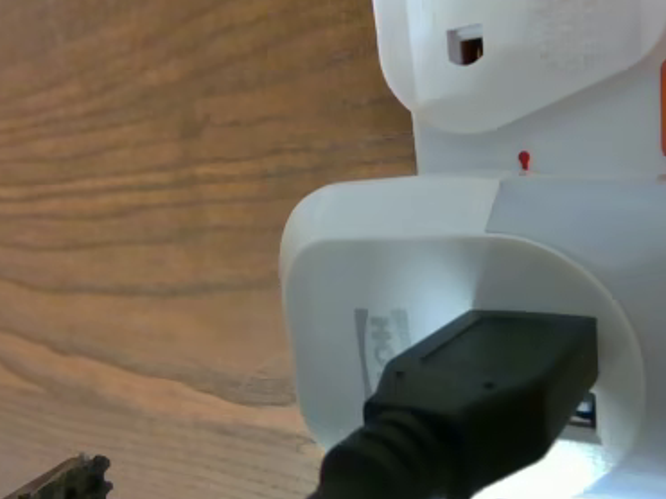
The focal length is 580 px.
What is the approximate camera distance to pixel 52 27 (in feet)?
0.657

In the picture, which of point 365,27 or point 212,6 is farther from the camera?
point 212,6

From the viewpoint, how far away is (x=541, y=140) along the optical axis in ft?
0.314

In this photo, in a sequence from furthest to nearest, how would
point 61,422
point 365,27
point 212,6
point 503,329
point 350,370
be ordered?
point 61,422
point 212,6
point 365,27
point 350,370
point 503,329

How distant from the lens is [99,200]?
20.7cm

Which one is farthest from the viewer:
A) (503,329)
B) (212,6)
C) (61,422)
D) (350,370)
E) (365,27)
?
(61,422)

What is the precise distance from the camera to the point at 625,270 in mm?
65

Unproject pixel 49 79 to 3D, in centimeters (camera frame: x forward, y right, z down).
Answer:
(20.8, -9.6, -5.7)

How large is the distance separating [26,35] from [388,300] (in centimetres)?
18.9

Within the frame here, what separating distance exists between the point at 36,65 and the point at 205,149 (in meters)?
0.080

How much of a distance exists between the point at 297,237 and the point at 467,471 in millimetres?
54

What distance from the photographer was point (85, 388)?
23.9cm

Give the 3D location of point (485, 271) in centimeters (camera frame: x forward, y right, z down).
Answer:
(7.1, 1.9, 0.3)

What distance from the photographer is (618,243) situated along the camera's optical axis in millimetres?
66

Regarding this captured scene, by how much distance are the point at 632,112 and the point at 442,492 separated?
7.0 centimetres

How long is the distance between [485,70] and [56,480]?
92 mm

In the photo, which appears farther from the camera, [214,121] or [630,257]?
[214,121]

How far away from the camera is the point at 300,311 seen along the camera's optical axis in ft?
0.302

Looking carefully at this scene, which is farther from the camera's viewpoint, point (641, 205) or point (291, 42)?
point (291, 42)

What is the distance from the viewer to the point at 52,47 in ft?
0.665

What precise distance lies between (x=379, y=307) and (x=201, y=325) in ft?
0.401

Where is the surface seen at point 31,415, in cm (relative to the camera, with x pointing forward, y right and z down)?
(26.8, -13.5, 7.5)

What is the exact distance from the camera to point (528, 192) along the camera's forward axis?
0.074 m
